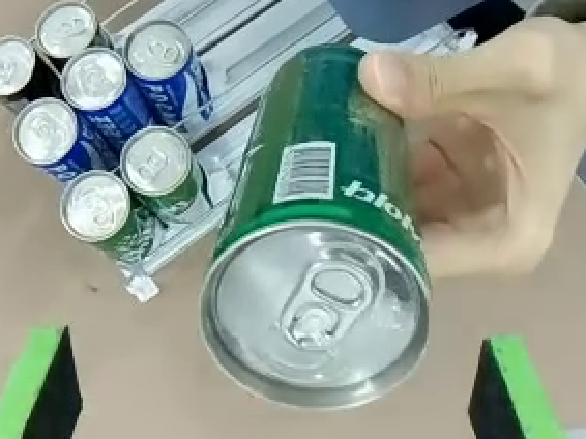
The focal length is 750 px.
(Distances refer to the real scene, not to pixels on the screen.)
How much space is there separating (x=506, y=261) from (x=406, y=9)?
7.28 inches

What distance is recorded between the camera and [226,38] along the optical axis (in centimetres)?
68.4

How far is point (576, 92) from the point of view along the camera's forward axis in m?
0.269

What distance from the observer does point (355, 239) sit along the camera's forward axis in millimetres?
184

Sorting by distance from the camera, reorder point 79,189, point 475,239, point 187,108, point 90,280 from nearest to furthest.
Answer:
point 475,239, point 79,189, point 187,108, point 90,280

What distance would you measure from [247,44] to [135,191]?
22.6 cm

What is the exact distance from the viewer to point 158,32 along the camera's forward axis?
54.4 cm

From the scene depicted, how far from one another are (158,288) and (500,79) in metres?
0.449

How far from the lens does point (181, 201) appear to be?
553mm

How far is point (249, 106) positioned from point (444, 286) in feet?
0.782

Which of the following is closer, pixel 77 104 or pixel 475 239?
pixel 475 239

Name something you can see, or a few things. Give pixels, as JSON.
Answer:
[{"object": "green can", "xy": [326, 228]}]

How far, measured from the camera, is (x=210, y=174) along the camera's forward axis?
638 millimetres

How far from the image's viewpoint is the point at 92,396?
63.2 cm

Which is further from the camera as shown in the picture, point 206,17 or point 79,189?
point 206,17

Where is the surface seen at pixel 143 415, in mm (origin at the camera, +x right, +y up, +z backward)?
(-128, -173, -628)

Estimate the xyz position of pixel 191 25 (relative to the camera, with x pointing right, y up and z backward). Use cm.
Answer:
(-9.6, 18.3, -68.5)

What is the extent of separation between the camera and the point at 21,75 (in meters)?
0.554
